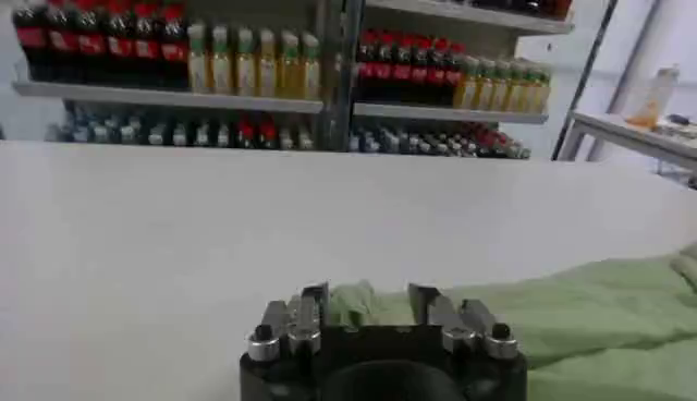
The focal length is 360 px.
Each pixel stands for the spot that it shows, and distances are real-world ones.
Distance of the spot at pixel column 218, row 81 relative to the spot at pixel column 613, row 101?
~258.3 cm
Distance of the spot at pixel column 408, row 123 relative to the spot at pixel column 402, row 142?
~21.5 cm
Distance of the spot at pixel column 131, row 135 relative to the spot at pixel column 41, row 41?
~31.9 cm
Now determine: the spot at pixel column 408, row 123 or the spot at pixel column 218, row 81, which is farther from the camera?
the spot at pixel column 408, row 123
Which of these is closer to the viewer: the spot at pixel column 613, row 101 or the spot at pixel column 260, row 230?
the spot at pixel column 260, row 230
